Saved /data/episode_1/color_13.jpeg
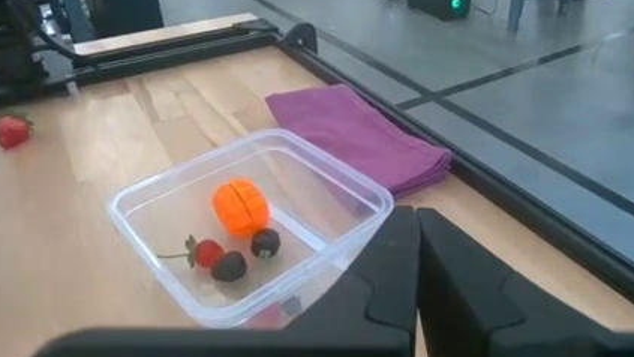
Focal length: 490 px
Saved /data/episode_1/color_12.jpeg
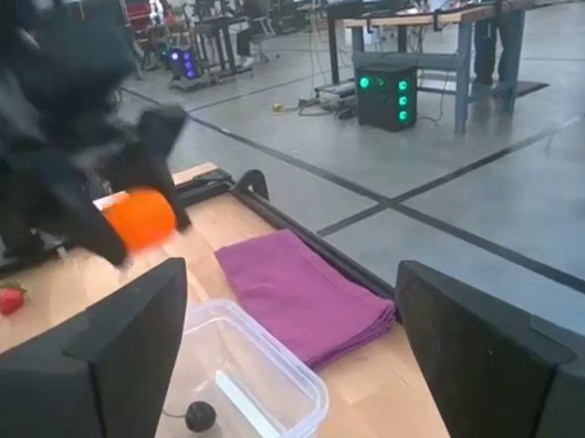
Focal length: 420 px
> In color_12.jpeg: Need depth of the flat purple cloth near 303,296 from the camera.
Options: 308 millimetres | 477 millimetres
477 millimetres
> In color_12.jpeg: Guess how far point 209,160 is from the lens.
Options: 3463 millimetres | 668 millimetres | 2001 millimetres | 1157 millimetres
3463 millimetres
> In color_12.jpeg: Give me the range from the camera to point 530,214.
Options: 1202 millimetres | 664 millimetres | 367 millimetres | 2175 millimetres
2175 millimetres
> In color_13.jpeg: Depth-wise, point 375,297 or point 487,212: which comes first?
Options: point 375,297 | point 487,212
point 375,297
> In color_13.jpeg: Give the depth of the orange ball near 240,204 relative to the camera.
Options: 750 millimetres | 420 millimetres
420 millimetres
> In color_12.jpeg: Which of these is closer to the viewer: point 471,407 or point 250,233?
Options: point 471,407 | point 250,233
point 471,407
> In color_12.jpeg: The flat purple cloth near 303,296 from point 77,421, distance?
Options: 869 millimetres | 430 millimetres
430 millimetres
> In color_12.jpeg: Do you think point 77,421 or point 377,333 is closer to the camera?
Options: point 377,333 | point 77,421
point 77,421
